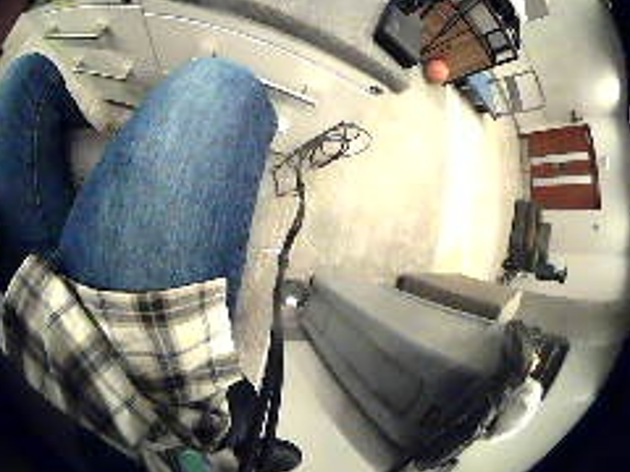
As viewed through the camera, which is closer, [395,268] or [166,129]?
[166,129]

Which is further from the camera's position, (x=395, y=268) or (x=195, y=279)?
(x=395, y=268)

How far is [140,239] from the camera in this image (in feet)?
0.330

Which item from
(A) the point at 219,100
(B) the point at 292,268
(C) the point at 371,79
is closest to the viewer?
(A) the point at 219,100

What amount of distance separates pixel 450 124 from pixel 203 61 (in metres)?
1.421

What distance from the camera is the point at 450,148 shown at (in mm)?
1003

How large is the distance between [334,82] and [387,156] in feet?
2.256

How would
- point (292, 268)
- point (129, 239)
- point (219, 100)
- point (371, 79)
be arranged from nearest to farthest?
1. point (129, 239)
2. point (219, 100)
3. point (371, 79)
4. point (292, 268)

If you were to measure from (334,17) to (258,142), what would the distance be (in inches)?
7.10

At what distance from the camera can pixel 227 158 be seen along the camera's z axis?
143 millimetres

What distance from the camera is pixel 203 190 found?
0.129m

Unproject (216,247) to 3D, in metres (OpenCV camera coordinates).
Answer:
(-0.079, 0.012, 0.151)

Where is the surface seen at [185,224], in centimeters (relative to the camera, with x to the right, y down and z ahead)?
(-9.0, -0.5, 12.2)

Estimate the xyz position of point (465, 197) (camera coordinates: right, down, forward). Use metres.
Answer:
(1.005, -0.202, 1.114)

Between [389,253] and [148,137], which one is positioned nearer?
[148,137]

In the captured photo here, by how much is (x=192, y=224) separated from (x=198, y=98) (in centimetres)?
10.5

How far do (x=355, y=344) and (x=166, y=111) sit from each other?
586 mm

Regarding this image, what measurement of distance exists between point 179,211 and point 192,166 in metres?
0.034

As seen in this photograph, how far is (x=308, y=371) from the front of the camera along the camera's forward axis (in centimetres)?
54.5

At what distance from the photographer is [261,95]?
0.171 m

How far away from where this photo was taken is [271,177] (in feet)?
2.143

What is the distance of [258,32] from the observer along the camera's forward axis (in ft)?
0.453

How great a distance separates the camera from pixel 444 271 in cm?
110.0
